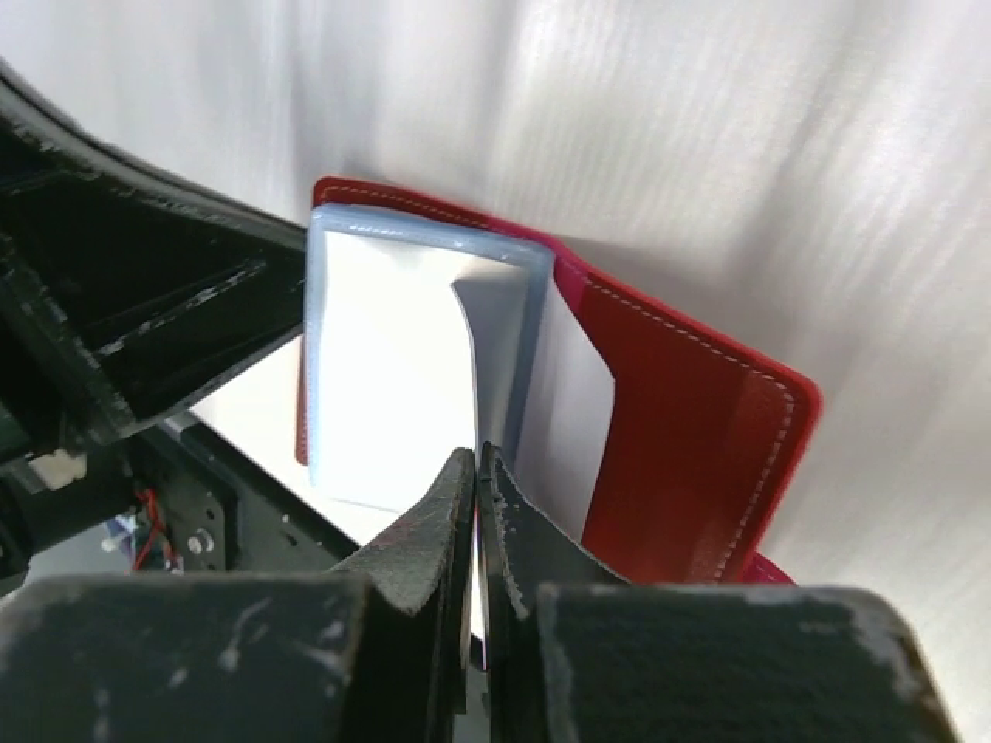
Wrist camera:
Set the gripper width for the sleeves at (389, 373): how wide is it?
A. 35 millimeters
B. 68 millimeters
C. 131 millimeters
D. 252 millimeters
B
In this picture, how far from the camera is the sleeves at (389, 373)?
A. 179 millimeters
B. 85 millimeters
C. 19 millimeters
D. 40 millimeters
A
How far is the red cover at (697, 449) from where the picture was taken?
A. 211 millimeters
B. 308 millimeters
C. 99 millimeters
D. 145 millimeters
D
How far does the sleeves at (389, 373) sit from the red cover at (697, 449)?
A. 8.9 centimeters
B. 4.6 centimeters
A
